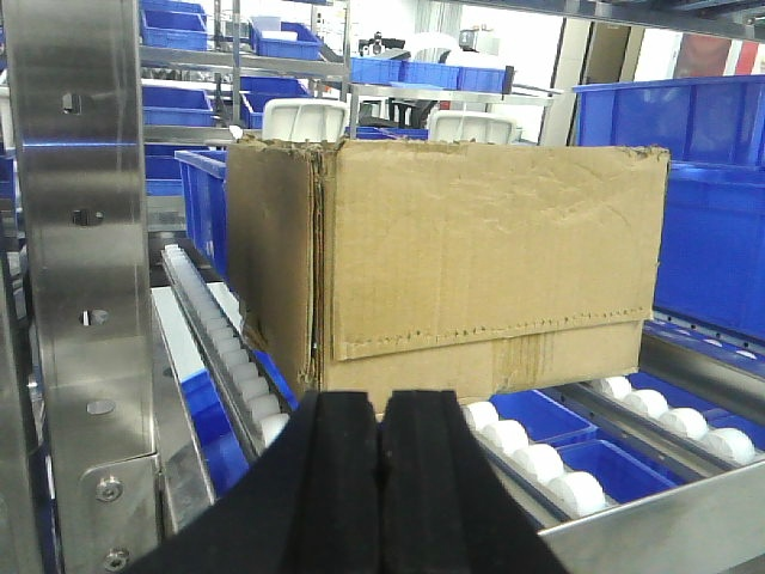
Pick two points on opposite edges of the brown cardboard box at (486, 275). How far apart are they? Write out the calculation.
Actual size ≈ 40.3 cm
Opposite edges: (230, 275), (655, 275)
Size in pixels = 655 − 230 = 425 px
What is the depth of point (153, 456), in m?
0.330
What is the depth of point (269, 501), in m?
0.077
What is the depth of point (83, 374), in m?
0.298
